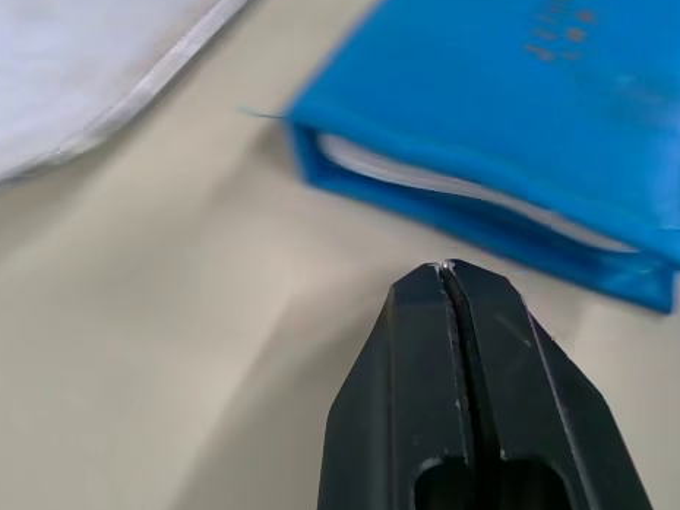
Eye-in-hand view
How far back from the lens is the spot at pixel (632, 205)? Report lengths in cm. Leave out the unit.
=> 9.4
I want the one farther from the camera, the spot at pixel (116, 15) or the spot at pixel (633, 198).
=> spot at pixel (116, 15)
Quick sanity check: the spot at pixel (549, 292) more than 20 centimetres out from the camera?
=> no
